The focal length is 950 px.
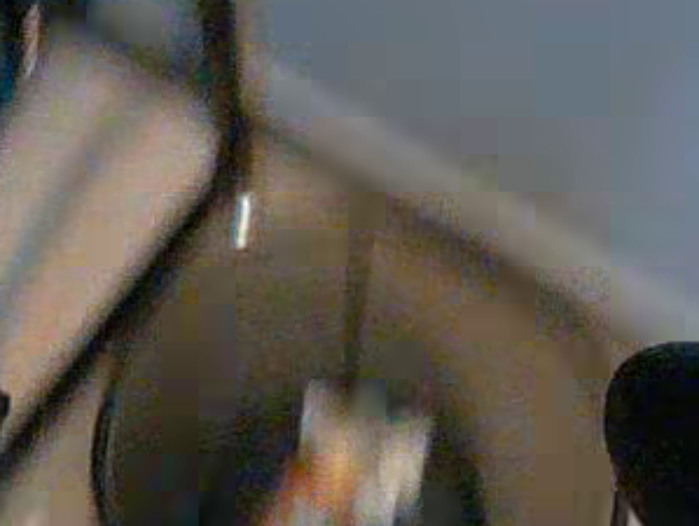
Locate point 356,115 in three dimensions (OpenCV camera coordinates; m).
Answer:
(0.004, -0.102, 0.669)

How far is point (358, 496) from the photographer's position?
1.963 feet

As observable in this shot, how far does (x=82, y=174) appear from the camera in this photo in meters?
0.72

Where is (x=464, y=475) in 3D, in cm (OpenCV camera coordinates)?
(7.1, 13.5, 61.0)

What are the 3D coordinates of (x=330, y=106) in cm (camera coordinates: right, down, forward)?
(-1.5, -11.1, 68.1)

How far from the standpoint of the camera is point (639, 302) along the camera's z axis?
2.050 feet

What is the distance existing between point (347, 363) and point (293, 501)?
9.4 cm

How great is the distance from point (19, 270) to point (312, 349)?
234 mm

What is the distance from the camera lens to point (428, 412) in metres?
0.61

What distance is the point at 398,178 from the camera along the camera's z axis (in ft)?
2.23

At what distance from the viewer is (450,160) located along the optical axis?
2.094ft

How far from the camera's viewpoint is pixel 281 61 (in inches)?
26.60

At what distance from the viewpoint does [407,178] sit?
0.68 meters

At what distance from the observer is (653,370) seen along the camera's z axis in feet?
0.33

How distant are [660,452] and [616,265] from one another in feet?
1.77
